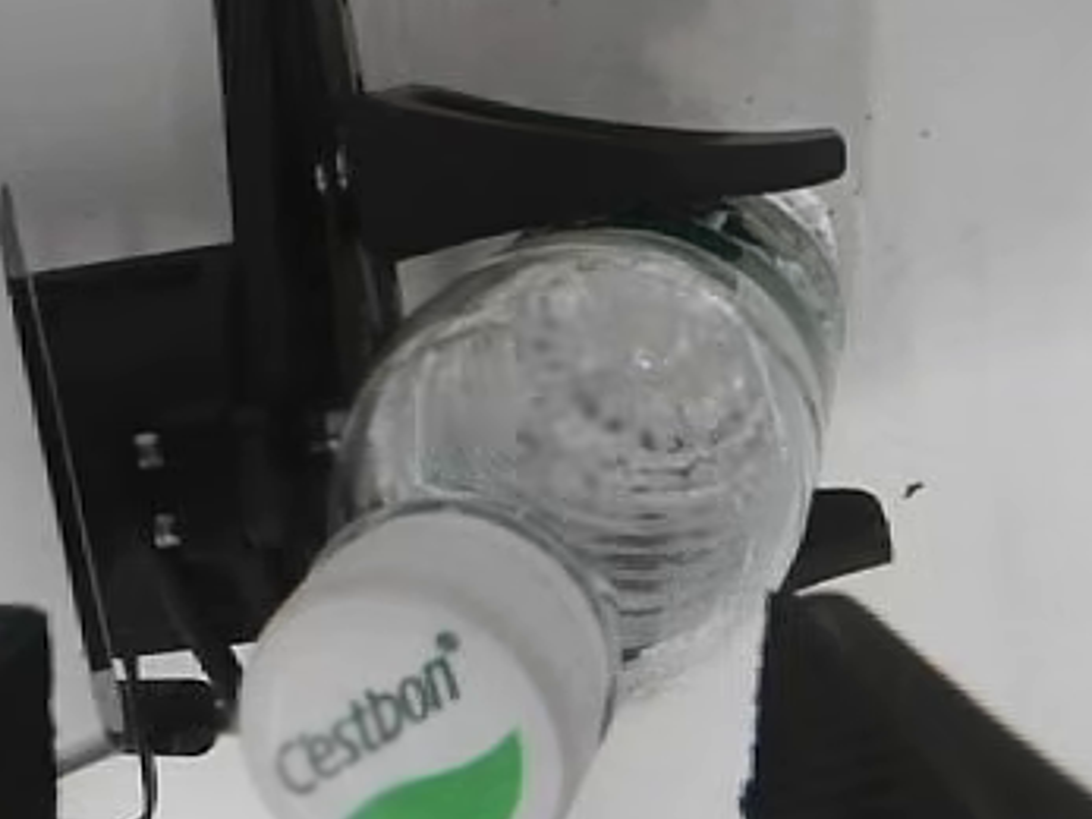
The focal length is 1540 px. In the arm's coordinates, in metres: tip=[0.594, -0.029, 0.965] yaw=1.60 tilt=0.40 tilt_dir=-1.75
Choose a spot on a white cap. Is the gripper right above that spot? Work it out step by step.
White cap: at (426, 697)
Where the gripper would land: (458, 643)
Offset right in the image ≈ -0.003 m
Offset up in the image ≈ -0.005 m
Image right, in the arm's axes = (cos(yaw), sin(yaw)) = (cos(1.60), sin(1.60)) = (-0.029, 1.000)
Image up, in the arm's axes = (-sin(yaw), cos(yaw)) = (-1.000, -0.029)
Move = offset right × image right + offset up × image up = -0.003 × (-0.029, 1.000) + (-0.005) × (-1.000, -0.029) = (0.005, -0.003) m
Goal = tip + move = (0.594, -0.029) + (0.005, -0.003) = (0.599, -0.032) m
Distance to move = √(0.005² + (-0.003)²) = 0.006 m
Lined up (within 0.02 m)? 0.006 < 0.02, so yes
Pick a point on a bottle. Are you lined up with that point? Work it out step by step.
Bottle: at (580, 455)
Where the gripper would land: (458, 643)
Offset right in the image ≈ -0.004 m
Offset up in the image ≈ -0.005 m, ignoring height (the point only appears above the landing spot because of the viewpoint)
Image right, in the arm's axes = (cos(yaw), sin(yaw)) = (cos(1.60), sin(1.60)) = (-0.029, 1.000)
Image up, in the arm's axes = (-sin(yaw), cos(yaw)) = (-1.000, -0.029)
Move = offset right × image right + offset up × image up = -0.004 × (-0.029, 1.000) + (-0.005) × (-1.000, -0.029) = (0.005, -0.004) m
Goal = tip + move = (0.594, -0.029) + (0.005, -0.004) = (0.599, -0.033) m
Distance to move = √(0.005² + (-0.004)²) = 0.006 m
Lined up (within 0.02 m)? 0.006 < 0.02, so yes
